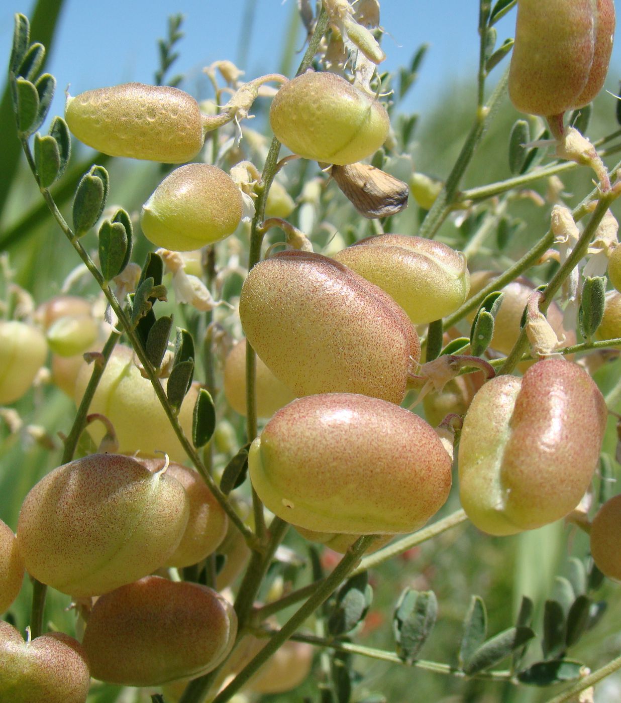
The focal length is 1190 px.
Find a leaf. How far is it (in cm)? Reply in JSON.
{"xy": [413, 621], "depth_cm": 16.4}
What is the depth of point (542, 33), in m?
0.123
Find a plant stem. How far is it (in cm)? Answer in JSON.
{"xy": [390, 657], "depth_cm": 15.8}
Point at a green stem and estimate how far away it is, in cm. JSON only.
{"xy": [140, 356], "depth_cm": 13.2}
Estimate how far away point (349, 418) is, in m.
0.114
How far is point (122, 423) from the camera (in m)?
0.150
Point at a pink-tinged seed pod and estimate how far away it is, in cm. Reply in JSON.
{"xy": [349, 466], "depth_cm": 11.4}
